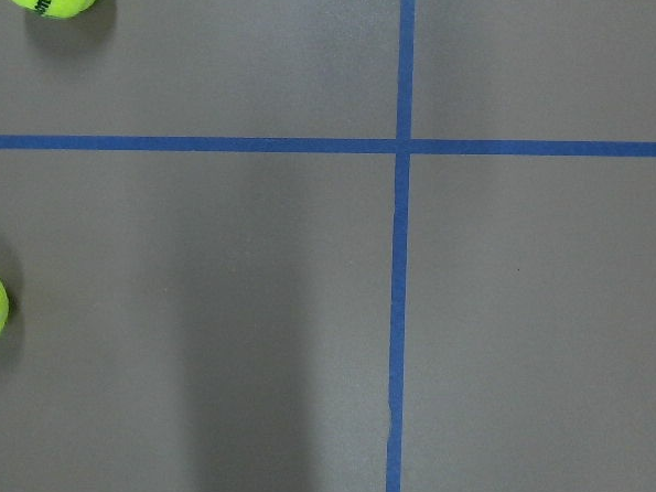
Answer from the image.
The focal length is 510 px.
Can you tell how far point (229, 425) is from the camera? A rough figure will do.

Close to 14 in.

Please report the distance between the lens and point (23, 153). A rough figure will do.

15 in, roughly.

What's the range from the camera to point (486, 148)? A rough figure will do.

About 14 in from the camera.

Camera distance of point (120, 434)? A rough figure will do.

About 15 in from the camera.

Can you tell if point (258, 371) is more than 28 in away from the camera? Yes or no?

No.

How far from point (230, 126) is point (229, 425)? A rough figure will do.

About 8 in.

